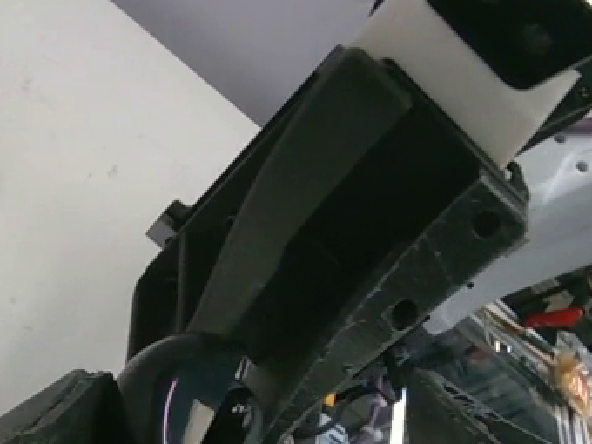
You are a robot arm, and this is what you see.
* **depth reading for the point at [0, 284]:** 439 mm
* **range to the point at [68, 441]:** 110 mm
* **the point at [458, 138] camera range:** 192 mm
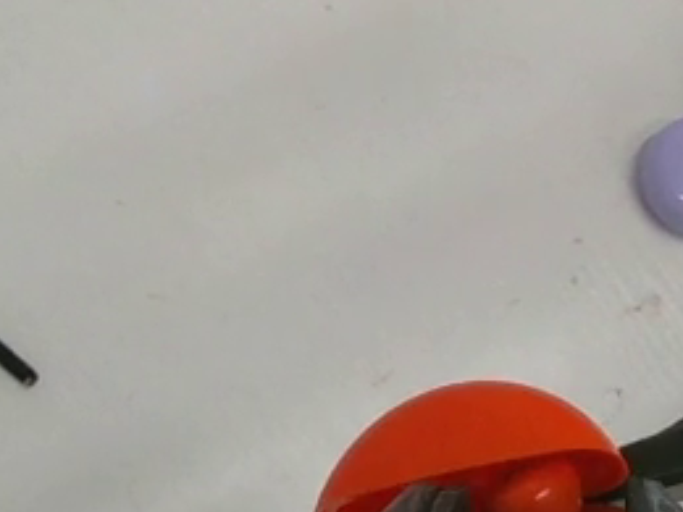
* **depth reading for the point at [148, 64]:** 403 mm
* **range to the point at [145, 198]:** 387 mm
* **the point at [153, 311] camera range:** 376 mm
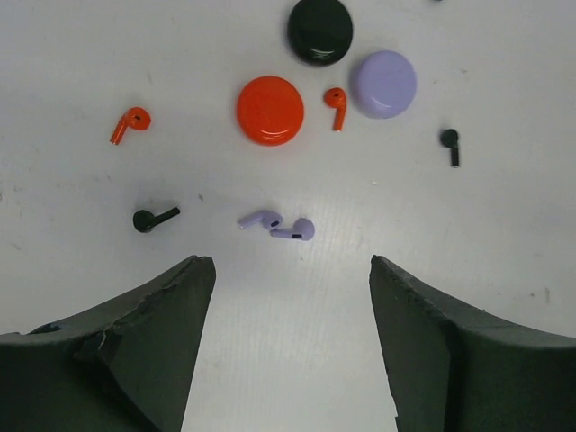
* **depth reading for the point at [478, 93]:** 292 mm
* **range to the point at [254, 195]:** 267 mm
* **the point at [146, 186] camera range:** 252 mm
